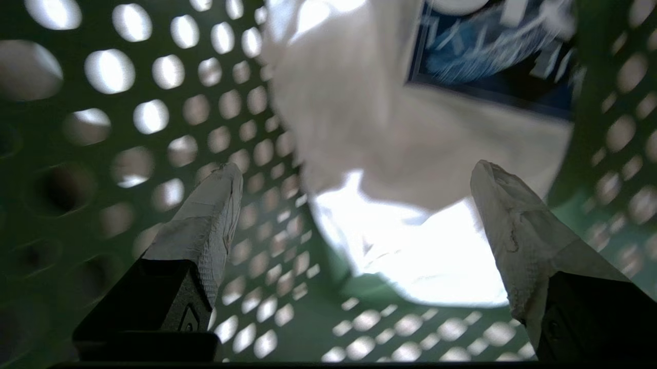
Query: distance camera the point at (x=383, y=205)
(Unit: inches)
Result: 10.8 in
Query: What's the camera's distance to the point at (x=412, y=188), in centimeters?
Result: 26.4 cm
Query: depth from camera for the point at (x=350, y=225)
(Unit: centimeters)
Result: 28.9 cm
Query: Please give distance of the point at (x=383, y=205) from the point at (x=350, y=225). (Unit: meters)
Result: 0.036 m
